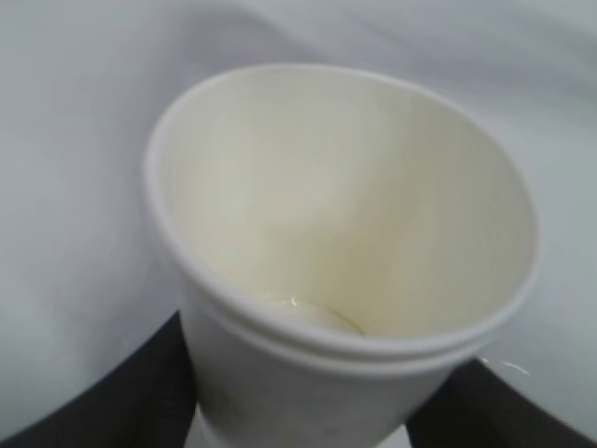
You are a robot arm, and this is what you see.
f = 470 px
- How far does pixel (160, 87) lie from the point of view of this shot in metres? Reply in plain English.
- The camera is 0.275 m from pixel (160, 87).
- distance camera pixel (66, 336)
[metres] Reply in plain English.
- Roughly 0.166 m from the viewpoint.
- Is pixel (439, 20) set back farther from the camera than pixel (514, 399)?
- Yes
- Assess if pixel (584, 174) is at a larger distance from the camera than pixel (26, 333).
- Yes
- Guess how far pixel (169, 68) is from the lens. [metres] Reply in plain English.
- Approximately 0.288 m.
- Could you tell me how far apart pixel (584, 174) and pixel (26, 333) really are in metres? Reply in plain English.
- Straight line: 0.283 m.
